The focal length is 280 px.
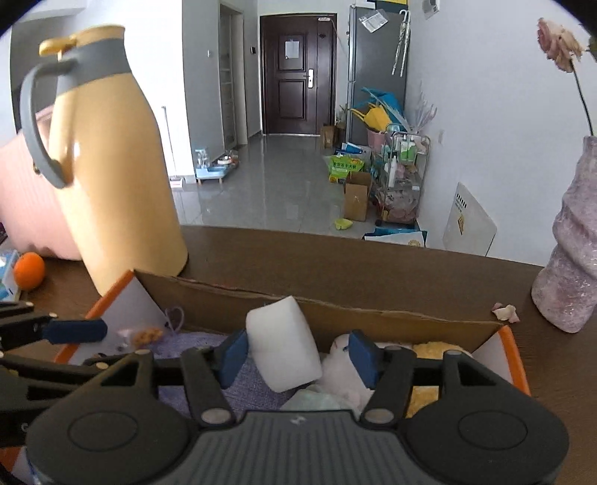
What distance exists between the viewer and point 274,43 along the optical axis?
3.137 metres

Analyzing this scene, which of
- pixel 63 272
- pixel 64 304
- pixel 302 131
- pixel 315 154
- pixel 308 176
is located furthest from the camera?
pixel 302 131

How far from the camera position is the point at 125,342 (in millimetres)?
195

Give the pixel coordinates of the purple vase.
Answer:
(571, 261)

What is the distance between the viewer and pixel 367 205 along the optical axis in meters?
1.832

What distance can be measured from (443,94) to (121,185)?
1664 millimetres

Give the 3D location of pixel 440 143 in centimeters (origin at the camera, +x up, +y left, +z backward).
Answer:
(70.7, -79.0, -129.4)

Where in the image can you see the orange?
[28,269]

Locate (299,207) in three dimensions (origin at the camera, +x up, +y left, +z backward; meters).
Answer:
(0.470, 0.003, -2.100)

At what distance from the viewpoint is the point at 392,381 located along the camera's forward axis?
72mm

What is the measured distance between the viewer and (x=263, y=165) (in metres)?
2.894

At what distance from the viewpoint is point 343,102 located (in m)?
3.499

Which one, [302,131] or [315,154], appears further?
[302,131]

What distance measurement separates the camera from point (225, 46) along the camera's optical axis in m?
2.459

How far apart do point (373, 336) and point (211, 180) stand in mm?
2748

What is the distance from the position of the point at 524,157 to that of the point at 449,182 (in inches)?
24.78

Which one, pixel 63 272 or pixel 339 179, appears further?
pixel 339 179

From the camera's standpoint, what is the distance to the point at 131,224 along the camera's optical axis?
9.28 inches

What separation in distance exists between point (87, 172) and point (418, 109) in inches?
84.99
